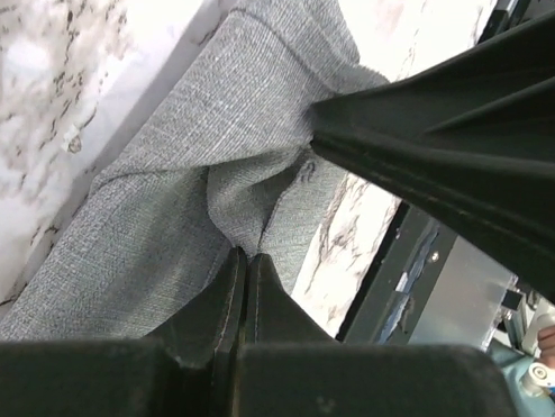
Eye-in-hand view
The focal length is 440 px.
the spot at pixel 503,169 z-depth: 3.5 in
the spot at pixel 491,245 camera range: 4.0 in
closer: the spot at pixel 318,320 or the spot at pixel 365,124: the spot at pixel 365,124
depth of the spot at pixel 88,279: 4.8 in
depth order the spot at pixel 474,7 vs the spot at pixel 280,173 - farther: the spot at pixel 474,7
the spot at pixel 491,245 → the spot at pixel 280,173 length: 2.6 in
